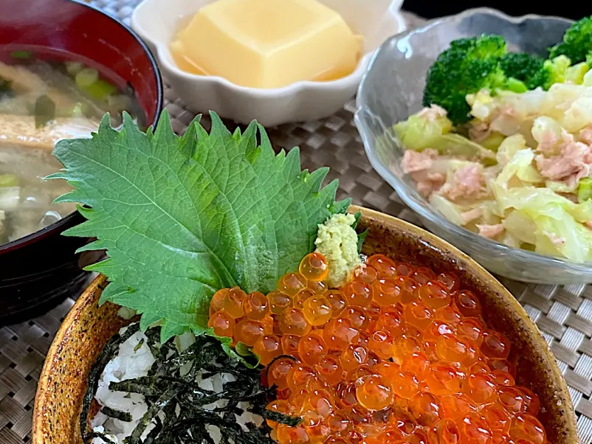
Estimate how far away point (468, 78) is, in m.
0.27
